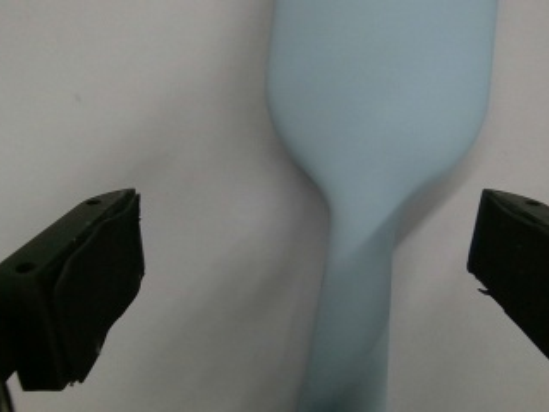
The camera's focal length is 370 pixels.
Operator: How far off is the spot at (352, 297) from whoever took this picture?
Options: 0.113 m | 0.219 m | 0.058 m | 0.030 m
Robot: 0.113 m
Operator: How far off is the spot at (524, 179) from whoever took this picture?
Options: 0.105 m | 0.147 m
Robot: 0.147 m
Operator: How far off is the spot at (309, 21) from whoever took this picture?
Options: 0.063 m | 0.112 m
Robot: 0.112 m
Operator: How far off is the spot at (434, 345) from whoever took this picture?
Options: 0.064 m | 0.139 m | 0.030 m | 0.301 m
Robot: 0.139 m
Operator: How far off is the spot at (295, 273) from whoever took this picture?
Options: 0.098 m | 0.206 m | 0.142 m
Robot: 0.142 m
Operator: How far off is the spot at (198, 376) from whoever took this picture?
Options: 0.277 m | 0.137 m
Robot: 0.137 m
